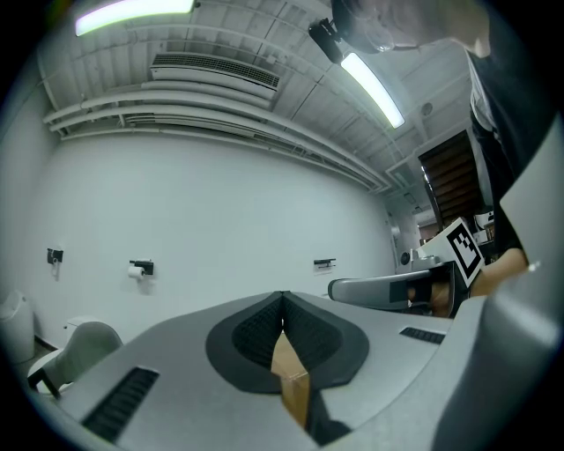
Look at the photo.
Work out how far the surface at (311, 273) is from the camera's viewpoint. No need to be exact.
Roughly 1.43 m
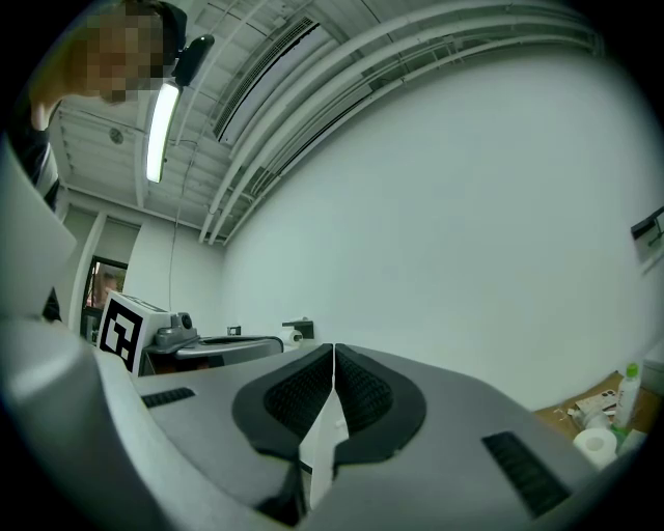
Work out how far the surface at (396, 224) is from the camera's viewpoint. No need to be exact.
Roughly 0.63 m
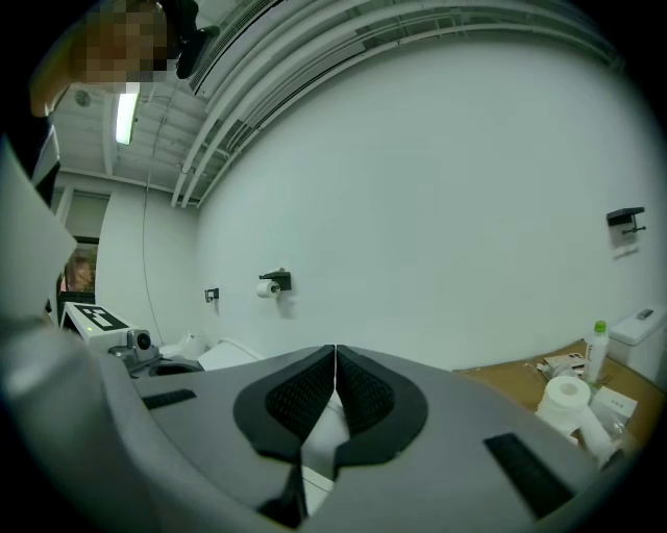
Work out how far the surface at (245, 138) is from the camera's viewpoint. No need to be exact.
Roughly 1.19 m
